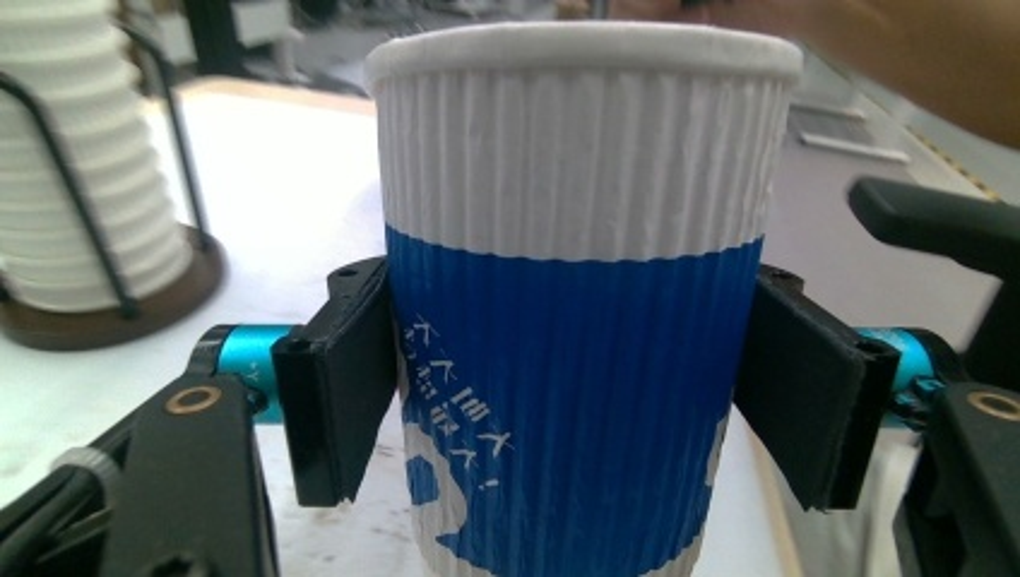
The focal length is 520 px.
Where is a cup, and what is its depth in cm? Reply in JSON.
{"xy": [576, 299], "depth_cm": 6.6}
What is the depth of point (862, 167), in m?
2.551
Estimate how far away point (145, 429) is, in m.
0.060
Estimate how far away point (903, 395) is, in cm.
7.4
